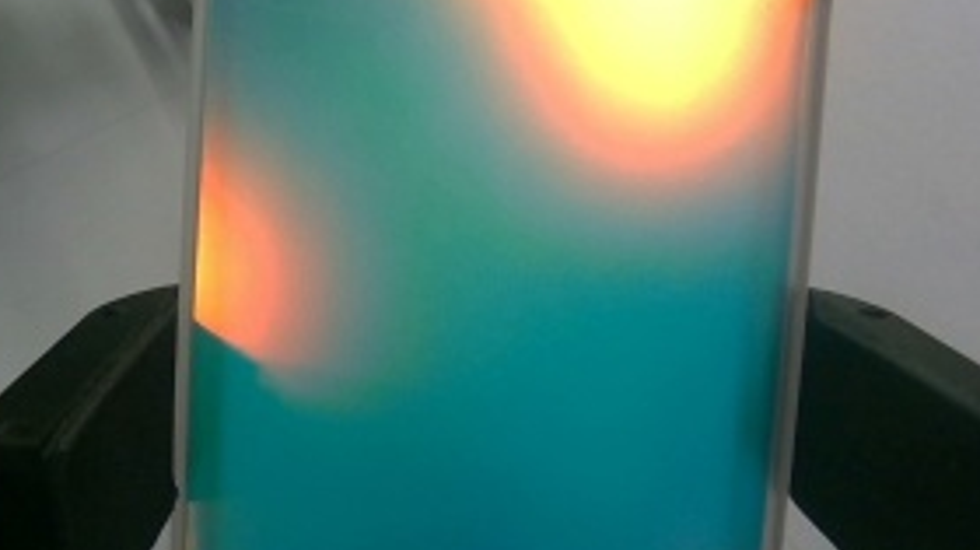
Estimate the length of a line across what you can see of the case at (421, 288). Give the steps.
Real size ≈ 6.4 cm
Opposite edges: (186, 277), (798, 307)
Apparent size = √((798 - 186)² + (307 - 277)²) = 613 px
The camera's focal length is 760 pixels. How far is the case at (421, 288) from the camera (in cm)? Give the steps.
Depth = focal length · real size / apparent size = 760 · 6.4 / 613 = 7.9 cm
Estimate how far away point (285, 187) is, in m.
0.08
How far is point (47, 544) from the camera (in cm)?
6.1
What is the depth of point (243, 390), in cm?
7.9
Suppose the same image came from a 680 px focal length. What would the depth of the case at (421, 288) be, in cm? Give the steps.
Depth = focal length · real size / apparent size = 680 · 6.4 / 613 = 7.1 cm
